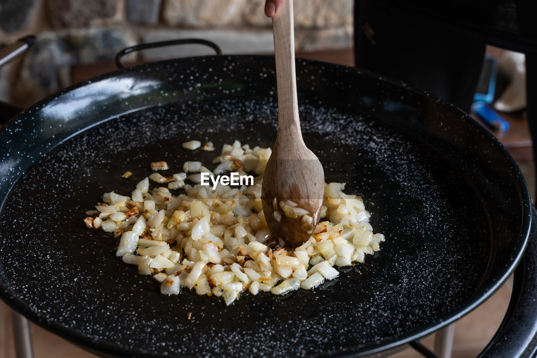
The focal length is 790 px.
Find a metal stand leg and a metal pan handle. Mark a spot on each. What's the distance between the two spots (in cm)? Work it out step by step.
Metal stand leg: pixel (21, 336), depth ~ 86.3 cm
Metal pan handle: pixel (163, 45), depth ~ 92.6 cm
Difference across the image ~ 35.8 cm
Depth difference = 92.6 - 86.3 = 6.3 cm
Straight-line distance = sqrt(difference across the image**2 + depth difference**2) = sqrt(35.8**2 + 6.3**2) = 36.4 cm
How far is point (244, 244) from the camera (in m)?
0.748
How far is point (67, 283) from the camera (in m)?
0.707
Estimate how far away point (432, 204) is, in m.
0.792
